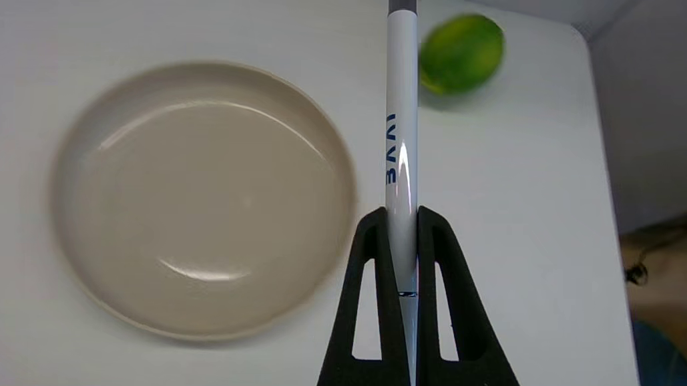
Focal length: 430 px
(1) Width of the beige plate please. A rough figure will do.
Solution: about 23 cm
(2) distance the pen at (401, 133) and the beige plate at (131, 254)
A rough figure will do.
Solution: about 27 cm
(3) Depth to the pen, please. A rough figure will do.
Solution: about 14 cm
